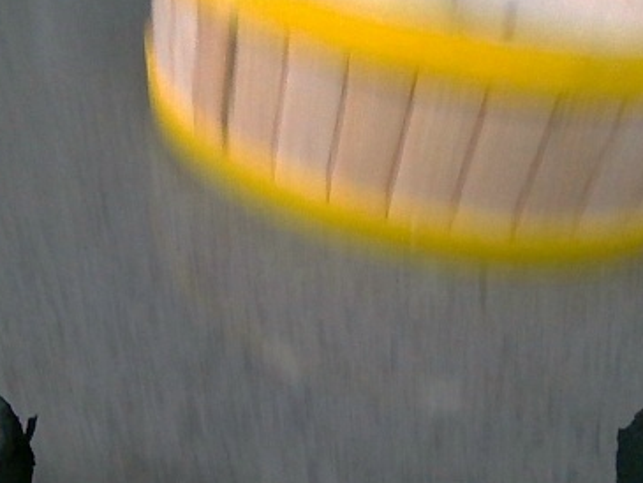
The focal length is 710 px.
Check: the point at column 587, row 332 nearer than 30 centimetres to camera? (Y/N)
Y
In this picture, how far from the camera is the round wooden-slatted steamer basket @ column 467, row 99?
The range from the camera to the round wooden-slatted steamer basket @ column 467, row 99 is 17.8 centimetres.
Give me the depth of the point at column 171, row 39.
From where the picture was taken, the point at column 171, row 39 is about 22.2 centimetres away.
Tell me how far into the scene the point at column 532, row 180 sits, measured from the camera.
Measured from the camera, the point at column 532, row 180 is 19.3 centimetres away.
